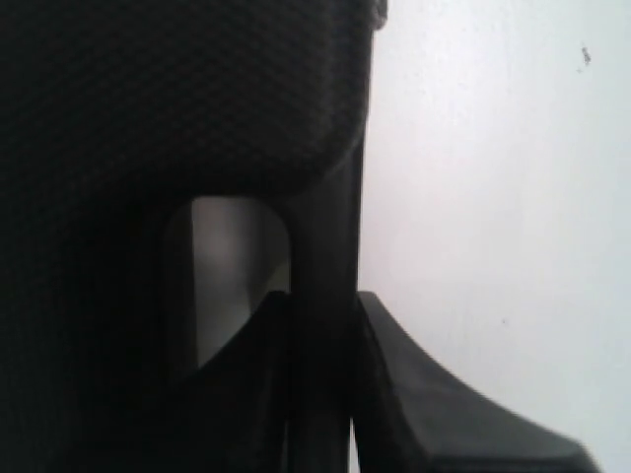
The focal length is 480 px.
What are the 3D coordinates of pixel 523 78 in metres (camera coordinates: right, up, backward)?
(0.054, 0.036, -0.126)

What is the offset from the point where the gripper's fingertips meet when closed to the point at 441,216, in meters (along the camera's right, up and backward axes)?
(0.034, 0.034, -0.016)

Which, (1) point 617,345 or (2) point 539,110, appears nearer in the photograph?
(2) point 539,110

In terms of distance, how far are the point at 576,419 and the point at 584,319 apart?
3.6 centimetres

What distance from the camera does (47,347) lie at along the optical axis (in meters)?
0.086

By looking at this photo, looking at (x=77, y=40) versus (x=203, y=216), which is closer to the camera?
(x=77, y=40)

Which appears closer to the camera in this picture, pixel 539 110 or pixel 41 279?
pixel 41 279

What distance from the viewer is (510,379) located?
153 millimetres

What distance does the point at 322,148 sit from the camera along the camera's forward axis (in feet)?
0.263

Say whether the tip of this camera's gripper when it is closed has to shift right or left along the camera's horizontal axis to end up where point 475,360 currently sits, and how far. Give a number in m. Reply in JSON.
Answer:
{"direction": "right", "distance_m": 0.048}

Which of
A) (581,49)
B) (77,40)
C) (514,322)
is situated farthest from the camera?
(514,322)

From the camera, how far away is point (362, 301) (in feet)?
0.354

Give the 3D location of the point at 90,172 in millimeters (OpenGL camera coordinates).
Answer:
(-36, 7, -78)

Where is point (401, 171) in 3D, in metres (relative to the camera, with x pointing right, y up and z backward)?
(0.024, 0.012, -0.132)

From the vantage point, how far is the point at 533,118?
0.129 m

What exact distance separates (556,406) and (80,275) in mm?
148

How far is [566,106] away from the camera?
129 millimetres

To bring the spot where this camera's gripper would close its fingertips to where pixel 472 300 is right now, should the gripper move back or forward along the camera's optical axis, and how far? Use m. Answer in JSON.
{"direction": "forward", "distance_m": 0.024}

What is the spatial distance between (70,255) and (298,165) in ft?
0.135

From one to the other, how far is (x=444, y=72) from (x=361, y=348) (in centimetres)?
7.4

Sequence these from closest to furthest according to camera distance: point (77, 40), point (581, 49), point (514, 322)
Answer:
1. point (77, 40)
2. point (581, 49)
3. point (514, 322)

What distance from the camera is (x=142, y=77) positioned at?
2.97 inches

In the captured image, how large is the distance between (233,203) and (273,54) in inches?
2.39

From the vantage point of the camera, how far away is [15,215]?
0.079m

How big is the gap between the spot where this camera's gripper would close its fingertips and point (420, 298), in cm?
3.9

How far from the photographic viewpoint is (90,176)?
7.9 centimetres
